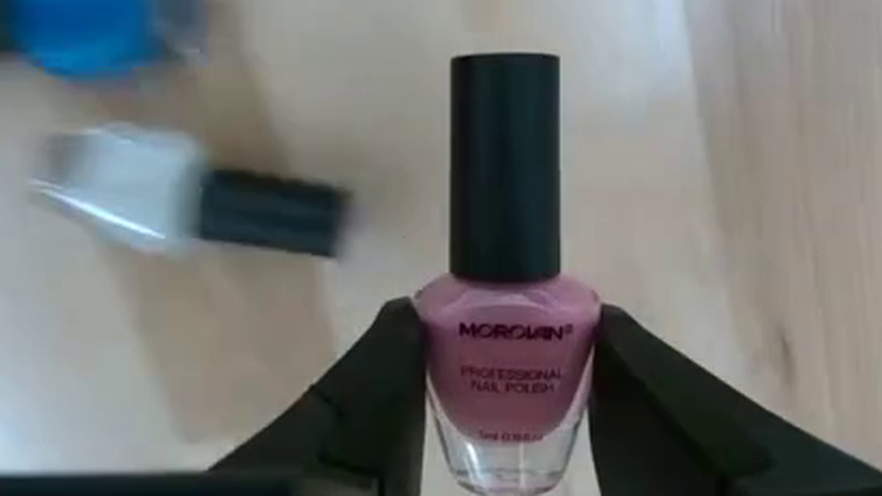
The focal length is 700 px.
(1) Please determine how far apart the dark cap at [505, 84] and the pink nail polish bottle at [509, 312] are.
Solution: Best guess: 2.9 centimeters.
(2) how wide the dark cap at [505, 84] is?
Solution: 1.4 centimeters or so.
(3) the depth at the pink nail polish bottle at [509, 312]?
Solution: Somewhere near 9.1 centimeters.
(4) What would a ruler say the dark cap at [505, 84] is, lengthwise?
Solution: Maybe 3.0 centimeters.
